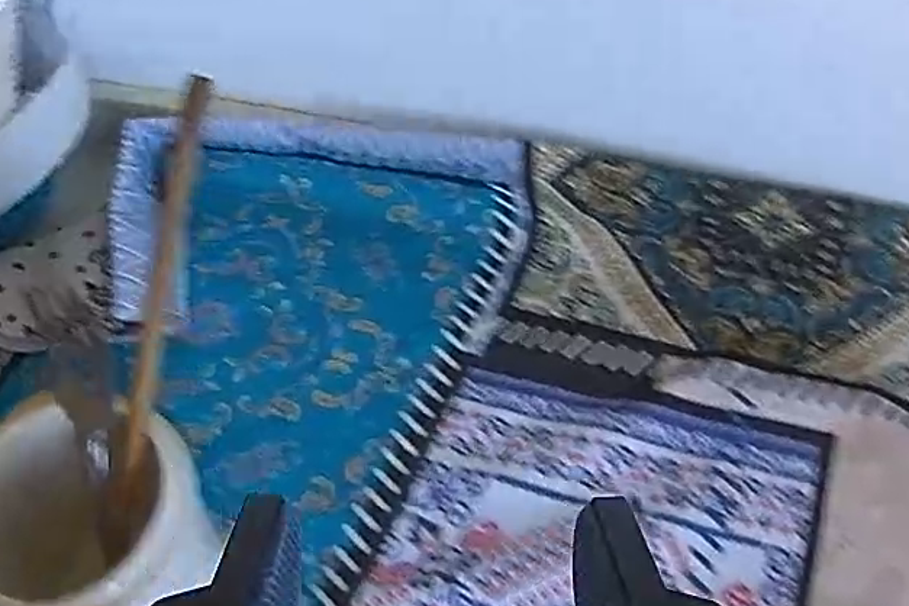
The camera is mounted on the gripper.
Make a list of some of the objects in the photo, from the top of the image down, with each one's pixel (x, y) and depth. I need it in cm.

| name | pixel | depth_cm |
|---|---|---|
| metal fork | [83, 334] | 45.0 |
| wooden spoon | [123, 500] | 29.3 |

